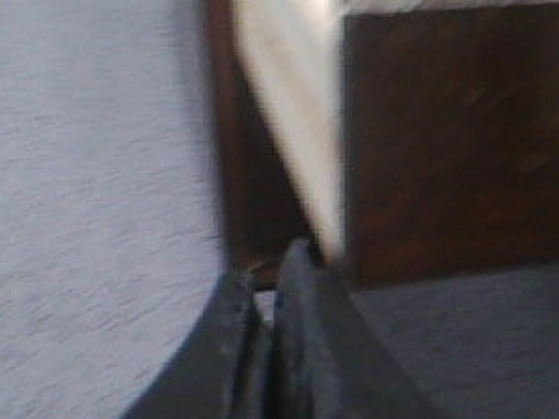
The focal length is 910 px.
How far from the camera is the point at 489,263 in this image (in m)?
0.219

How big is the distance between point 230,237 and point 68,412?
92 mm

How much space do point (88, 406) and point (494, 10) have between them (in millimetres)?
228

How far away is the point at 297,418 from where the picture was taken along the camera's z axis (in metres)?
0.095

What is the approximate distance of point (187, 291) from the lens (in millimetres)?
399

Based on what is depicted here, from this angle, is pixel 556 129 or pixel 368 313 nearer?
pixel 556 129

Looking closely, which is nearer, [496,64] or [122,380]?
[496,64]

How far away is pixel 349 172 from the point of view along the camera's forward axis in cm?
19.8

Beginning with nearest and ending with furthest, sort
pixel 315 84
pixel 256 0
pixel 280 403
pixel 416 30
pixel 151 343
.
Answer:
1. pixel 280 403
2. pixel 416 30
3. pixel 315 84
4. pixel 256 0
5. pixel 151 343

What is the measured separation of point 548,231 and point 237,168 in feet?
0.554

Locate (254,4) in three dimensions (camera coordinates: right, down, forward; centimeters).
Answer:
(-0.8, -6.7, 29.6)

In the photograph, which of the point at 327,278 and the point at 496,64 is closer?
the point at 327,278

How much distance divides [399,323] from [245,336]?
0.935ft

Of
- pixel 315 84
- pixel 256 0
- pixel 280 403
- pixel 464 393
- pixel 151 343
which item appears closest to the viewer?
pixel 280 403

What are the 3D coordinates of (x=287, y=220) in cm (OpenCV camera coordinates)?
(0.3, 0.5, 38.0)

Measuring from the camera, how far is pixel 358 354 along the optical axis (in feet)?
0.299

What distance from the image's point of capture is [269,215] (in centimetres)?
37.7

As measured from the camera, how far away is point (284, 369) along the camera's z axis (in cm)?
10.7

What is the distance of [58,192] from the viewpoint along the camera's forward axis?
1.555 feet

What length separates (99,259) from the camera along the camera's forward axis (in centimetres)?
42.2

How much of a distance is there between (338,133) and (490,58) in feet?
0.116

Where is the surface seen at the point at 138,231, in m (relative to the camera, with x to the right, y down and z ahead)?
(-0.067, 0.011, 0.440)

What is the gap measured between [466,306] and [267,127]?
0.113m
